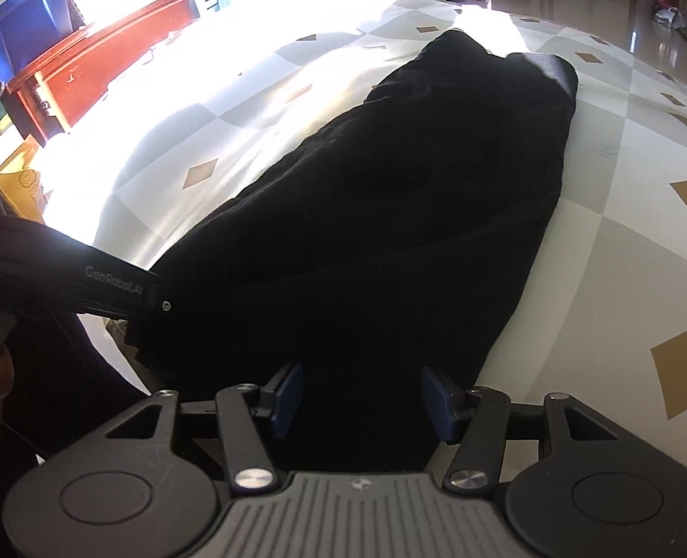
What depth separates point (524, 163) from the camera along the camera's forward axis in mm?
233

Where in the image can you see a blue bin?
[22,26]

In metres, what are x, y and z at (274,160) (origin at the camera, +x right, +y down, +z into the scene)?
(-0.065, -0.110, 0.324)

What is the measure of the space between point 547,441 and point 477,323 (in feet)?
0.375

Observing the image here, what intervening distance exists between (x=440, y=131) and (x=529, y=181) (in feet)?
0.252

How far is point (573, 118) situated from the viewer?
0.291 m

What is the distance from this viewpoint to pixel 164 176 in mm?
428

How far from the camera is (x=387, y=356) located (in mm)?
175

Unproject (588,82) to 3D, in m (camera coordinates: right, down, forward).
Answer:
(0.351, -0.289, 0.387)

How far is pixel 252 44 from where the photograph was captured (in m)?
0.574

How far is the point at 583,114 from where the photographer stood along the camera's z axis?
29.3 cm

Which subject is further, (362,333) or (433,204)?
(433,204)

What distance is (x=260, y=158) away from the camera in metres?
0.349

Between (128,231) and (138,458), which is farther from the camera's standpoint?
(128,231)

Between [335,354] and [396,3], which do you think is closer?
[335,354]

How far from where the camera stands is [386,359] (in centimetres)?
17.4

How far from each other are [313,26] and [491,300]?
716 mm

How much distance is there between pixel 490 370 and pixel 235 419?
0.447ft
